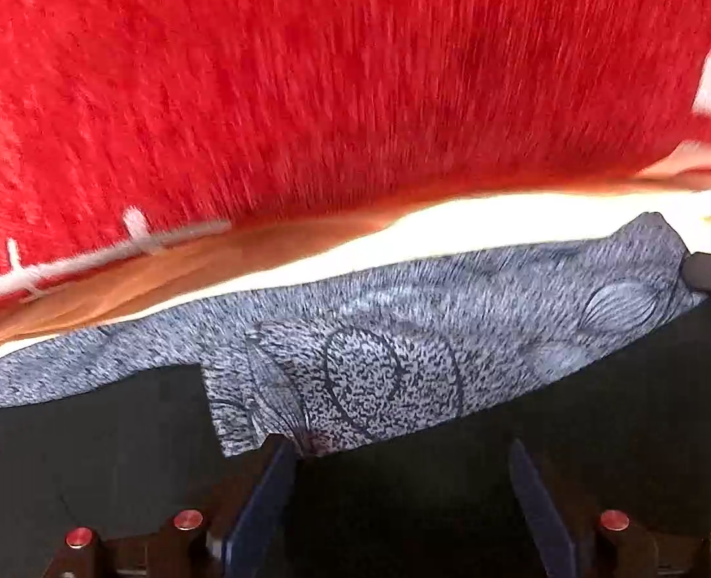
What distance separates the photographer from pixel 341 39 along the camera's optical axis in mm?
104

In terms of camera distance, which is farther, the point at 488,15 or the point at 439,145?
the point at 439,145

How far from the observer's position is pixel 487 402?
0.141 meters

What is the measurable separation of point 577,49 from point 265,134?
4.42 inches

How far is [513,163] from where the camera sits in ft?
0.518

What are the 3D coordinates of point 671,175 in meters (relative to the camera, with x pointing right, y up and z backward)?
(0.181, 0.074, -0.175)

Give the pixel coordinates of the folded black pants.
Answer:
[625, 425]

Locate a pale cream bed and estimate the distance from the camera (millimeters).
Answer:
(528, 217), 187 millimeters

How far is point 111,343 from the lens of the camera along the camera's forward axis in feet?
0.546

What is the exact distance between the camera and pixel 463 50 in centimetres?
10.9

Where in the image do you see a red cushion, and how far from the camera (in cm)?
(333, 54), 10.8 cm

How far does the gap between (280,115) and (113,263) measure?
0.335 feet

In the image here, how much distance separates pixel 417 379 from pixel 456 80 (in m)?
0.108

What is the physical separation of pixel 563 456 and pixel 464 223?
0.115m

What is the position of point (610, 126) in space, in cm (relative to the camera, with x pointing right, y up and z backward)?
(10.5, 7.3, -13.6)

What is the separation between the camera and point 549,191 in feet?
0.623

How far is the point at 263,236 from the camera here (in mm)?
190

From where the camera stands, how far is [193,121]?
0.386 feet

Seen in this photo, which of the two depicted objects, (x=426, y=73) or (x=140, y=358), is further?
(x=140, y=358)
